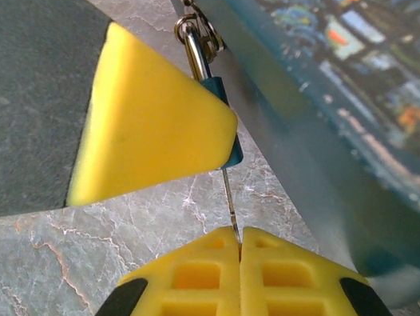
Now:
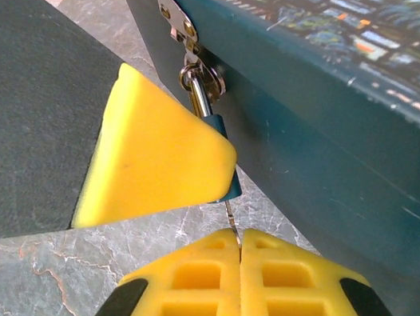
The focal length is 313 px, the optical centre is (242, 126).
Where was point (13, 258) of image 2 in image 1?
[10, 232]
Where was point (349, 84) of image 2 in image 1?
moved
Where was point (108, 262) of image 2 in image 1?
[110, 234]
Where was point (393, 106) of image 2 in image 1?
moved
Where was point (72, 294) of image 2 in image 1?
[72, 267]
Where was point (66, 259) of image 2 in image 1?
[65, 232]
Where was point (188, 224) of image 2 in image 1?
[196, 192]
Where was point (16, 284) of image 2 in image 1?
[14, 258]
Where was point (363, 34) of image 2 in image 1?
moved
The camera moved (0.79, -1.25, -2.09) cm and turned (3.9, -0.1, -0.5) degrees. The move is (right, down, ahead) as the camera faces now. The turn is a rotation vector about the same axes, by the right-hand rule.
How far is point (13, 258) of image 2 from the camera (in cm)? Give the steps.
Same point in image 1: (10, 232)
Lens distortion: small
With the camera's turn undone = (10, 232) rotated by (-3.9, 0.1, 0.5) degrees = (4, 254)
Disparity in x = 4 - 13 = -9 px, too small to triangulate
Depth by eye: about 26.8 cm
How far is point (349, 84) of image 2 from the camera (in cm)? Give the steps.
Same point in image 1: it moved, so can't triangulate
Depth by eye: about 5.1 cm
